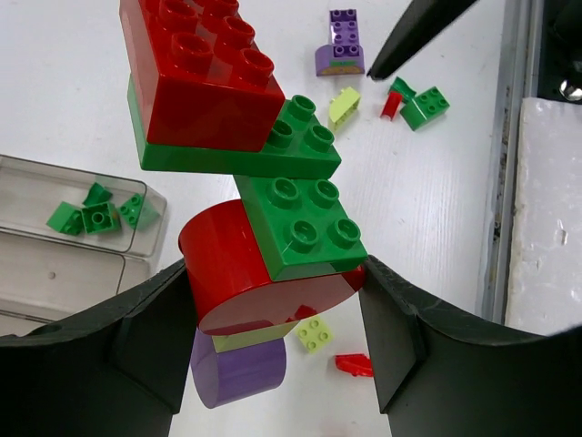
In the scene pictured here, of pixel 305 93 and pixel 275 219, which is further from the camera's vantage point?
pixel 305 93

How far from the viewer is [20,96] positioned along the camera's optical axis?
0.459 m

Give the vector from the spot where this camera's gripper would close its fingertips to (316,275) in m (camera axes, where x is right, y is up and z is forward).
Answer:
(0.013, 0.001, -0.042)

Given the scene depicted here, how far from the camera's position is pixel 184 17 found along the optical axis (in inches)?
3.39

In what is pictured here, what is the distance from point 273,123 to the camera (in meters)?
0.096

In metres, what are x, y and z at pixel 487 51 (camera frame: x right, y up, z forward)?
(0.252, 0.223, 0.457)

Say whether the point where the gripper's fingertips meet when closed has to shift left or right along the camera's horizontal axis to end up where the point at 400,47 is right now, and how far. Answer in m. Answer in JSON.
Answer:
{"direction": "right", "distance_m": 0.041}

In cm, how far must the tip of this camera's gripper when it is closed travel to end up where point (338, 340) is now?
27.8

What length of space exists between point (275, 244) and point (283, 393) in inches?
13.41

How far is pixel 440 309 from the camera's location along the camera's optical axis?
0.086 metres

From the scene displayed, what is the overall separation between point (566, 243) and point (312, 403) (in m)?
0.344

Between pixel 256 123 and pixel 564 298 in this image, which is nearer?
pixel 256 123

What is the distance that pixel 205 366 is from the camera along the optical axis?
15.4 centimetres

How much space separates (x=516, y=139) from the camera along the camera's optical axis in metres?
0.437

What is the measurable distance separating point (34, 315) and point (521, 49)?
68.4 cm

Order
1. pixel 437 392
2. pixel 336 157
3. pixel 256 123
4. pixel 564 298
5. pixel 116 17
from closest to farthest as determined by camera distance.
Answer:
pixel 437 392 < pixel 256 123 < pixel 336 157 < pixel 564 298 < pixel 116 17

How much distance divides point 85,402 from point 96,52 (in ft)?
1.737

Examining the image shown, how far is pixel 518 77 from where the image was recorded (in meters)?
0.451

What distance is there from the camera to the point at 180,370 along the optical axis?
11.7cm

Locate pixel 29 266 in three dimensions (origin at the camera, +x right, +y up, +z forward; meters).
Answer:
(-0.314, -0.051, 0.418)

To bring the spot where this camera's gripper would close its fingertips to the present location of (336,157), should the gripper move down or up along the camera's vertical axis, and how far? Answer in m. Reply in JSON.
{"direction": "up", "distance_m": 0.039}

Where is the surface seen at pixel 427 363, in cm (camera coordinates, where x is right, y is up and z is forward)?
(2.7, -2.8, 7.2)

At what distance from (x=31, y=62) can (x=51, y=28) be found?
2.14 inches

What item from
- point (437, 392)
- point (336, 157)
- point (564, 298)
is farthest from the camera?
point (564, 298)

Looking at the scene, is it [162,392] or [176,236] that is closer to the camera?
[162,392]

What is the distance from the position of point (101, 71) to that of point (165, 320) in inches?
18.77

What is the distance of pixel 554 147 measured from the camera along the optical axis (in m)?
0.429
